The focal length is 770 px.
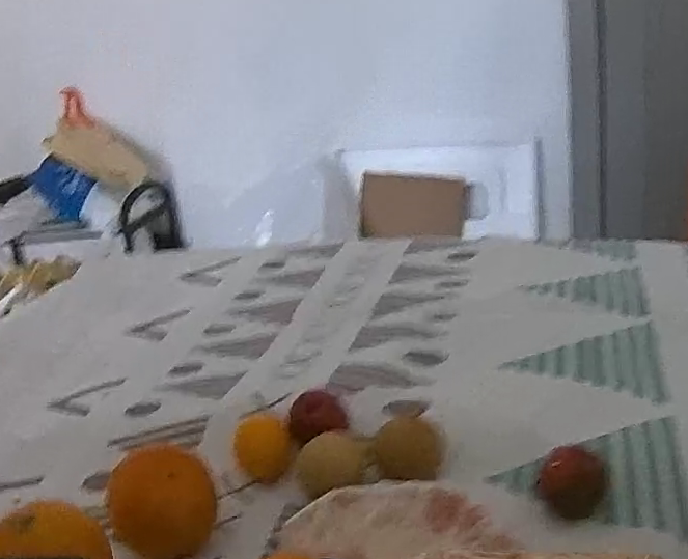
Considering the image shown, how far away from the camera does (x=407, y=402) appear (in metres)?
0.321

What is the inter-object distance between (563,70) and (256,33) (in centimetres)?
70.8

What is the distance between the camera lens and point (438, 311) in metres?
0.408

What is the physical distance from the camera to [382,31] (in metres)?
1.668

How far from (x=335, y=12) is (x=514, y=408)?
1529 mm

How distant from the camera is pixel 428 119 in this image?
5.582 feet

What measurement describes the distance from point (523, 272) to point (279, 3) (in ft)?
4.748

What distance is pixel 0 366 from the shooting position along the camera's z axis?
1.461 feet

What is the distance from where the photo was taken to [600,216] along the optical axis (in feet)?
5.346

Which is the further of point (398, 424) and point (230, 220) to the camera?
point (230, 220)

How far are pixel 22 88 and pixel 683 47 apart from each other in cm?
169.9

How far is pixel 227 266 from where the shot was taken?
0.539 m

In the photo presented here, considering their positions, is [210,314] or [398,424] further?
[210,314]

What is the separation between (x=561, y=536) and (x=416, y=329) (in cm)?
16.6

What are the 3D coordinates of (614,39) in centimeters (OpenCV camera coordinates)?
(53.6, -51.3, 149.3)

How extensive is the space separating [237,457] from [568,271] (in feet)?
0.764

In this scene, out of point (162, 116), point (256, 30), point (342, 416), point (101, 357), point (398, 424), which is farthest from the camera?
point (162, 116)

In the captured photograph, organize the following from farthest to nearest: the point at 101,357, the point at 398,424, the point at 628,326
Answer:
the point at 101,357
the point at 628,326
the point at 398,424

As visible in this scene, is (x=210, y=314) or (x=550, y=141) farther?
(x=550, y=141)

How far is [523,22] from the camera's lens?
1555 millimetres

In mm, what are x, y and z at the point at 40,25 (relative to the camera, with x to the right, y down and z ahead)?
(-850, -704, 1939)

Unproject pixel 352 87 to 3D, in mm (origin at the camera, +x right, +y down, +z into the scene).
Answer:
(8, -436, 1735)

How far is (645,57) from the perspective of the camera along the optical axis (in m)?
1.482
